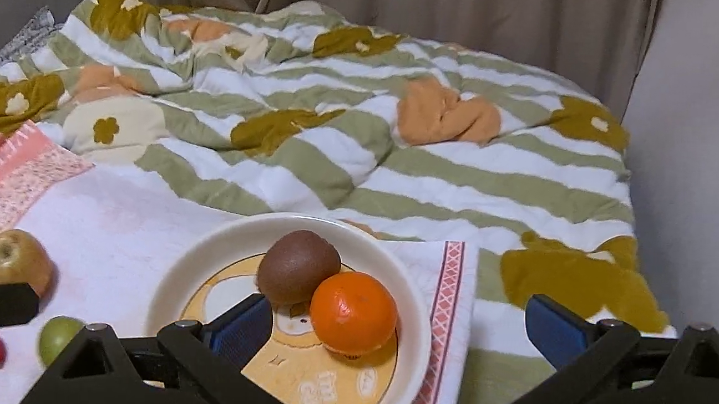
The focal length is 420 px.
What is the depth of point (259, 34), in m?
1.021
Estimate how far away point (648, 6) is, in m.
0.910
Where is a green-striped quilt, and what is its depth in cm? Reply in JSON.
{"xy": [252, 113], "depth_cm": 78.6}
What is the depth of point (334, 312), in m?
0.253
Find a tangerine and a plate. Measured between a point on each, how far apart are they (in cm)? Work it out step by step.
Tangerine: pixel (351, 308), depth ≈ 25.3 cm
Plate: pixel (212, 276), depth ≈ 30.1 cm
Difference in the image plane ≈ 11.6 cm
Depth difference = 30.1 - 25.3 = 4.8 cm
Straight-line distance = sqrt(difference in the image plane^2 + depth difference^2) = sqrt(11.6^2 + 4.8^2) = 12.6 cm
